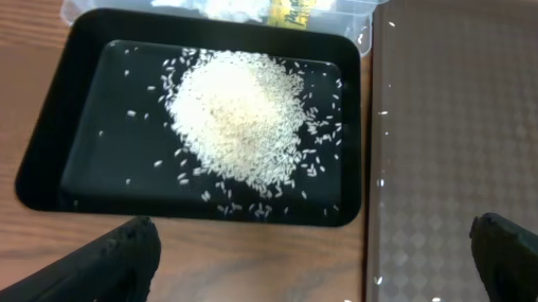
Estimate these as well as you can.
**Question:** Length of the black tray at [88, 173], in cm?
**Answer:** approximately 27.5cm

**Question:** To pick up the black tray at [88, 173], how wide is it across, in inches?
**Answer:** approximately 7.4in

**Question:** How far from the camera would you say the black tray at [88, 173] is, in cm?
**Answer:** approximately 30.5cm

